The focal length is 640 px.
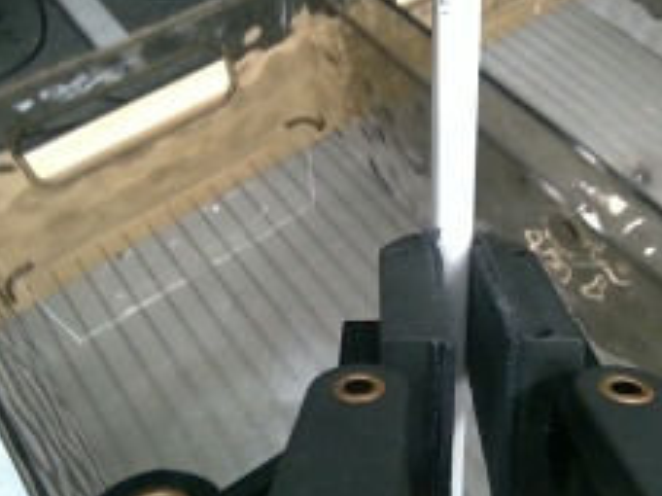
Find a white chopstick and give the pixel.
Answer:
[450,86]

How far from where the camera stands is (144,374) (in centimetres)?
23.8

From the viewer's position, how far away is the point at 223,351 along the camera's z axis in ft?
0.789

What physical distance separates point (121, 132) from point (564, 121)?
0.645 ft

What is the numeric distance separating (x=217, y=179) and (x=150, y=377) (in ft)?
0.300

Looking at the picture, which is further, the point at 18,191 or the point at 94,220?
the point at 94,220

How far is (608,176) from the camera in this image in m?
0.181

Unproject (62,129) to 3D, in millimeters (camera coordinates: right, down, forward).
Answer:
(-96, -43, 239)

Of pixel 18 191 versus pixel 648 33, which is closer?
pixel 18 191

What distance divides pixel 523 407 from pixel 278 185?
217 millimetres

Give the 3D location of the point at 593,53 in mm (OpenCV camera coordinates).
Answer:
(137, -101, 317)

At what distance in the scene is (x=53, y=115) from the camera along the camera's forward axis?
0.231 meters

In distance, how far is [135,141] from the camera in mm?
257

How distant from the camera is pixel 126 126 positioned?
0.251 metres

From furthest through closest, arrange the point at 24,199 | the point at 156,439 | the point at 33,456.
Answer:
the point at 24,199 > the point at 156,439 > the point at 33,456

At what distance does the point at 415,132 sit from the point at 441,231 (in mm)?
144

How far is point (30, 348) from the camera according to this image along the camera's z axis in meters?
0.241

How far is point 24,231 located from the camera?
25.3 cm
